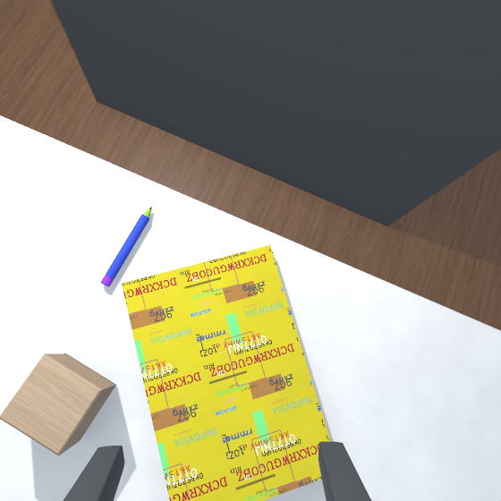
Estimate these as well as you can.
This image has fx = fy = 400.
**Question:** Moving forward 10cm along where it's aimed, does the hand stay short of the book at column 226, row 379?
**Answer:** yep

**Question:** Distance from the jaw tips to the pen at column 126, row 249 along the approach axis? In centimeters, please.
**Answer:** 26.7cm

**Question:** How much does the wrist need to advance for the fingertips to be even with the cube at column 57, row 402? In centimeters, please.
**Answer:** 15.2cm

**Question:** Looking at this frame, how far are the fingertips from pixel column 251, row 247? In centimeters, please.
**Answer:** 28.9cm

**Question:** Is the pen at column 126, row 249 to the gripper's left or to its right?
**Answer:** left

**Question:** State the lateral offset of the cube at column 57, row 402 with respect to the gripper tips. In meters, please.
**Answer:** left 0.139m

